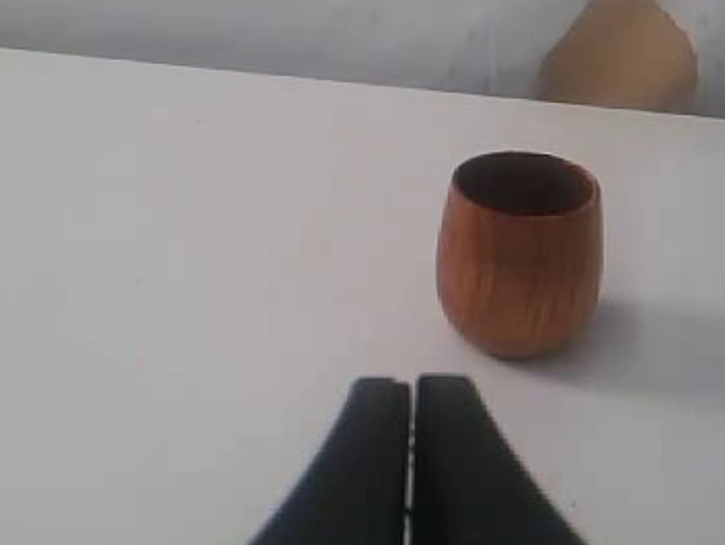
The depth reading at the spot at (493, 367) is 46 cm.
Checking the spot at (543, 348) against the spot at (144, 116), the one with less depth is the spot at (543, 348).
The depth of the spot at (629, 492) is 40 cm.
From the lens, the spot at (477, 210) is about 42 cm away.
